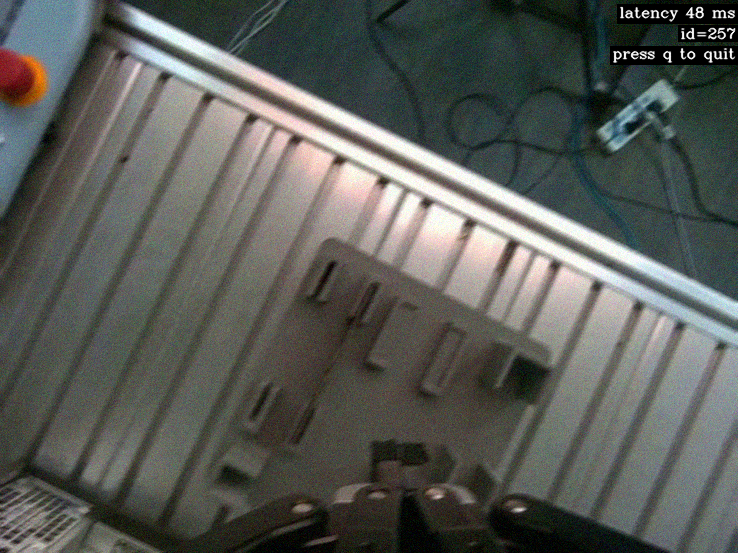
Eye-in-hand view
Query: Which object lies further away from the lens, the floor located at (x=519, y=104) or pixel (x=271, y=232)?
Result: the floor located at (x=519, y=104)
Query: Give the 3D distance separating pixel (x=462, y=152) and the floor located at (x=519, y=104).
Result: 0.208 m
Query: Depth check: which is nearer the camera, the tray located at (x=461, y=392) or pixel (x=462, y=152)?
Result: the tray located at (x=461, y=392)
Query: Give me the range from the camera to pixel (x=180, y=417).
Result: 0.364 m
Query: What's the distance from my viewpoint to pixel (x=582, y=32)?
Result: 1.118 m
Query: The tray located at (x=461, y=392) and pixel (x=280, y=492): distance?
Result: 0.164 m
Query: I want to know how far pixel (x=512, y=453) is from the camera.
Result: 0.372 m
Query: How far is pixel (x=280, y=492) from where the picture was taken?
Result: 0.359 m
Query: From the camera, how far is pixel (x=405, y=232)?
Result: 0.375 m
